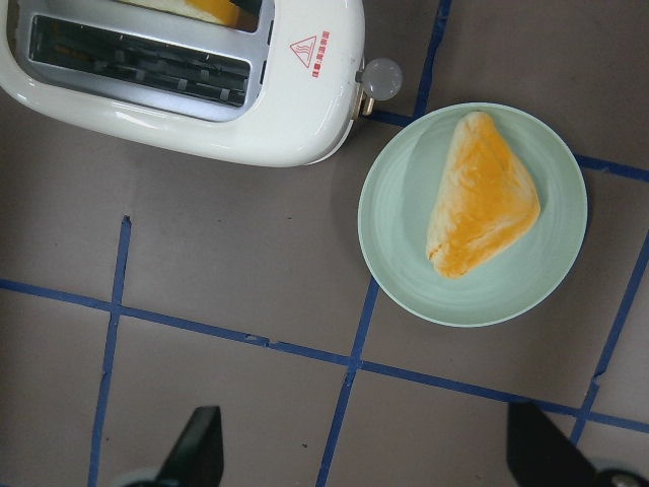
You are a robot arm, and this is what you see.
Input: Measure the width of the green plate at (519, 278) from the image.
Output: About 19.9 centimetres
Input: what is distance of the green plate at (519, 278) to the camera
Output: About 43.4 centimetres
